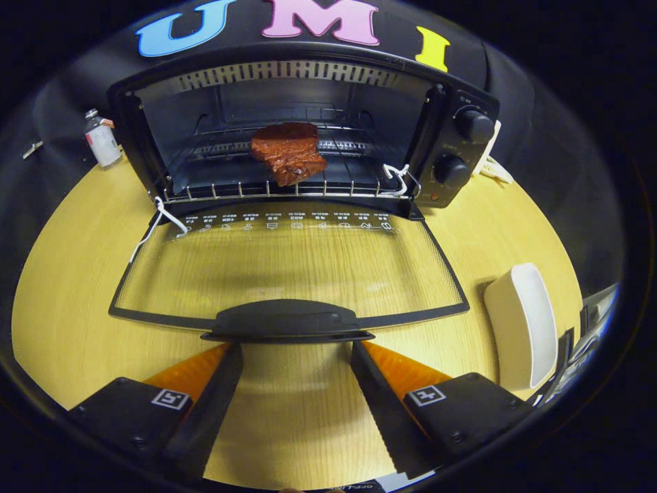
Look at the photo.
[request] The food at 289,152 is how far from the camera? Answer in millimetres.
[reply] 158 millimetres.
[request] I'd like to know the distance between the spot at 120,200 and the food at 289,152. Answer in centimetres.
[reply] 30.6 centimetres.
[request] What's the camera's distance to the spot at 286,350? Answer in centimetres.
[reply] 14.9 centimetres.
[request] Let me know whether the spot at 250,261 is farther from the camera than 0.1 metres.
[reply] Yes.
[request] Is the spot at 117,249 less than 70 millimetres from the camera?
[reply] No.
